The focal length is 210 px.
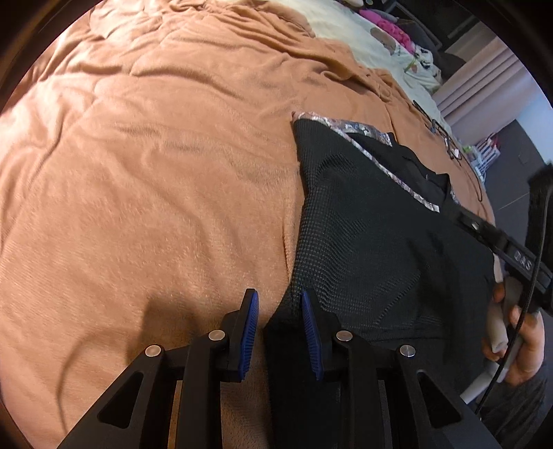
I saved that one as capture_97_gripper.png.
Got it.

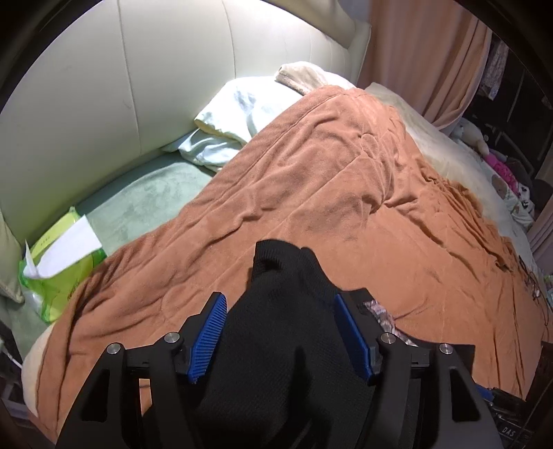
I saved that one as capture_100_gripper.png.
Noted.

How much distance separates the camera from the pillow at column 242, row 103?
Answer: Roughly 32.4 cm.
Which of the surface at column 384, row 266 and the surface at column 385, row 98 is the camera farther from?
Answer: That's the surface at column 385, row 98.
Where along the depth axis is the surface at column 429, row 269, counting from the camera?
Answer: It's about 31.0 cm away.
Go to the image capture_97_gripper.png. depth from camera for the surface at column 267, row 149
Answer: The camera is 15.1 cm from the surface at column 267, row 149.
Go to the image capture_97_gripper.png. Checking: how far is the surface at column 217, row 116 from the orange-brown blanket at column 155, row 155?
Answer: The distance is about 6.0 cm.
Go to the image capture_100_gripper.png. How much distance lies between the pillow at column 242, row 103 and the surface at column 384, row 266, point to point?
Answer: Just about 36.4 cm.
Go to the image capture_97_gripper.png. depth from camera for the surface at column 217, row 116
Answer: I'd estimate 14.4 cm.
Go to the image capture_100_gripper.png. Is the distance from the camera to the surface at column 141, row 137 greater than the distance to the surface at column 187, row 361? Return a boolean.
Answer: True
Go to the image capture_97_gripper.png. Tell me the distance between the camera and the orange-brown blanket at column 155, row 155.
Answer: That's 11.4 cm.
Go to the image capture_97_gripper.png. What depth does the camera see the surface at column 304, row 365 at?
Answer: It's about 10.3 cm away.
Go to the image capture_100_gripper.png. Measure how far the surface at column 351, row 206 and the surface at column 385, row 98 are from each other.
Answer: About 82.0 cm apart.
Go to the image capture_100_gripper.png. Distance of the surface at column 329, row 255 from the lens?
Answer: I'd estimate 28.0 cm.
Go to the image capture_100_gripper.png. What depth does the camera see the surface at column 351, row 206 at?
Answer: Approximately 30.9 cm.
